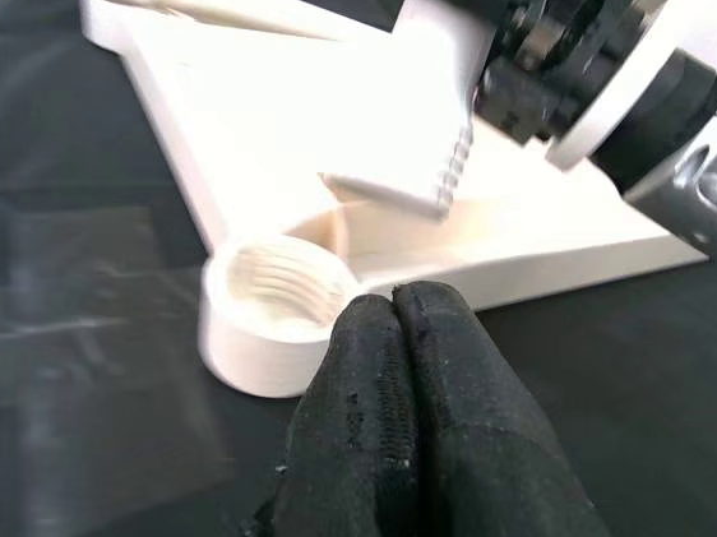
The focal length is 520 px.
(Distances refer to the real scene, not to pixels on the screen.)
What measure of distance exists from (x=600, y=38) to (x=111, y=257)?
0.209m

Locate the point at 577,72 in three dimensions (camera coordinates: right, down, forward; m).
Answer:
(0.067, -0.061, 0.159)

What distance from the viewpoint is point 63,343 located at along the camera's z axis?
0.190 meters

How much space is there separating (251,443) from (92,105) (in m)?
0.258

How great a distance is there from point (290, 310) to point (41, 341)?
0.090 metres

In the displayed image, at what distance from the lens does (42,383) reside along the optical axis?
0.176 m

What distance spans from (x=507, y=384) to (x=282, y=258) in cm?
15.0

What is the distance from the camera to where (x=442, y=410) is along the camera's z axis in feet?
0.211

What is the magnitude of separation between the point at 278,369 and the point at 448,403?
5.14 inches

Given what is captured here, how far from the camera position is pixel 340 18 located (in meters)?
0.471

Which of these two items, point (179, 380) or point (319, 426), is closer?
point (319, 426)

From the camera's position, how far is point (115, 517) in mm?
150

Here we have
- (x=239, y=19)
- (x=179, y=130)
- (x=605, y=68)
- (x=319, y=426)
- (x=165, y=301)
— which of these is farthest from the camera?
(x=239, y=19)

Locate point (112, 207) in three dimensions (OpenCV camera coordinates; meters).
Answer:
(-0.123, -0.030, 0.257)

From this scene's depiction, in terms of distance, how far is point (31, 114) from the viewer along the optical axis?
0.977 feet

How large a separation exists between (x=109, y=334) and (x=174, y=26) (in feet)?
0.969

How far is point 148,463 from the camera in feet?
0.541

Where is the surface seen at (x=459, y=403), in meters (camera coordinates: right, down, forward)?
(0.012, 0.017, 0.064)

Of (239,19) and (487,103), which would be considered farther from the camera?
(239,19)

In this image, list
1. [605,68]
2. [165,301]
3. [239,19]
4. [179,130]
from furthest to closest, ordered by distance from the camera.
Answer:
1. [239,19]
2. [179,130]
3. [165,301]
4. [605,68]

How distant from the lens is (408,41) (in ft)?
0.547

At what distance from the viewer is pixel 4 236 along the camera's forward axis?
0.223 meters
